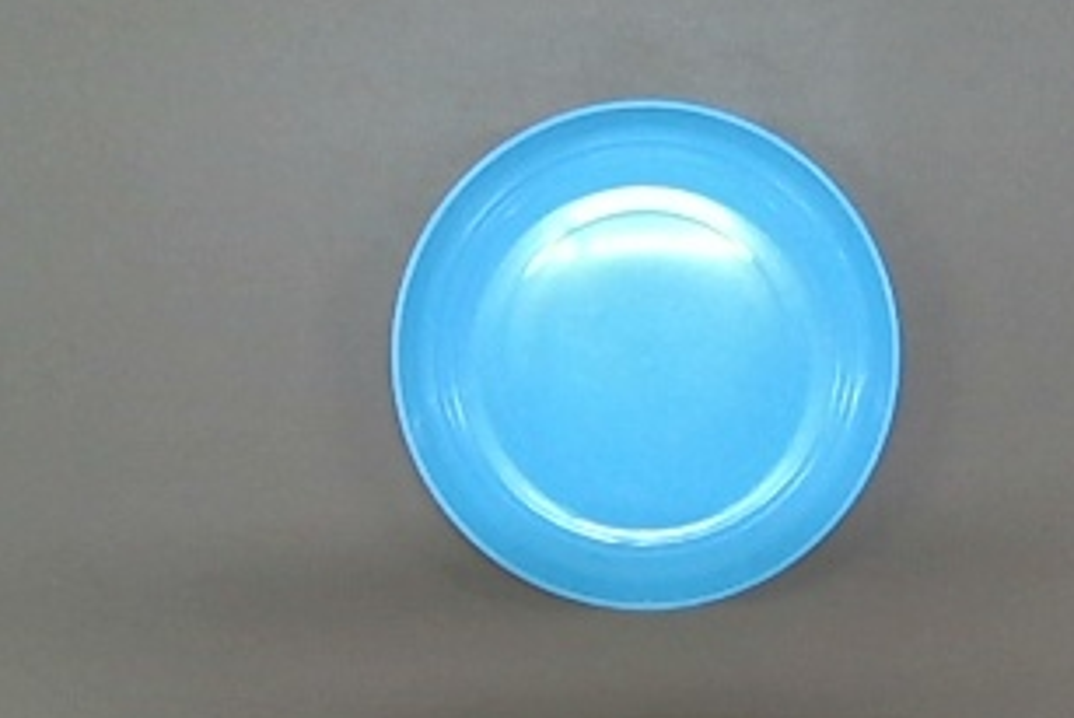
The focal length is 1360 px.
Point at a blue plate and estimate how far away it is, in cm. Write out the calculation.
Location: (648, 327)
Edge pixels: (393, 355), (897, 355)
Size in the image = 897 - 393 = 504 px
True size ≈ 19.7 cm
Depth = focal length · true size / size in the image = 1360 · 19.7 / 504 = 53.2 cm
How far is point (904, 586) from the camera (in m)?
0.566
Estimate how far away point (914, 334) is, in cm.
55.1
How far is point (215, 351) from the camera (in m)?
0.547
